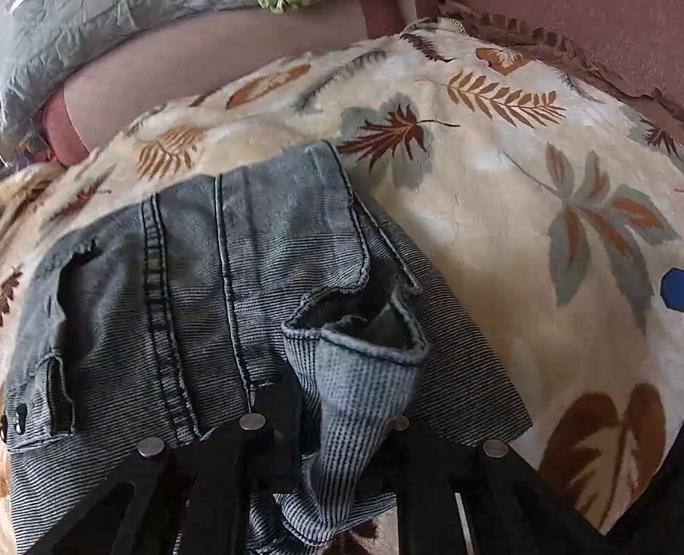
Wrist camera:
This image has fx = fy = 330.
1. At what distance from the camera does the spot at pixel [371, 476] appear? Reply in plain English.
In this image, the depth of the spot at pixel [371, 476] is roughly 0.076 m.
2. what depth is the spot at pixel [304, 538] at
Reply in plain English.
From the lens, the spot at pixel [304, 538] is about 0.077 m away.
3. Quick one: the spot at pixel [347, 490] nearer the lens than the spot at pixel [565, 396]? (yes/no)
Yes.
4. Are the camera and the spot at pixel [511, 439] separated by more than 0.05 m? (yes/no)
Yes.
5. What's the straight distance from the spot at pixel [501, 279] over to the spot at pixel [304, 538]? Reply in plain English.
Between the spot at pixel [501, 279] and the spot at pixel [304, 538], the distance is 0.142 m.
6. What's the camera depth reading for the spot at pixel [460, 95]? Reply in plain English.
The spot at pixel [460, 95] has a depth from the camera of 0.296 m.
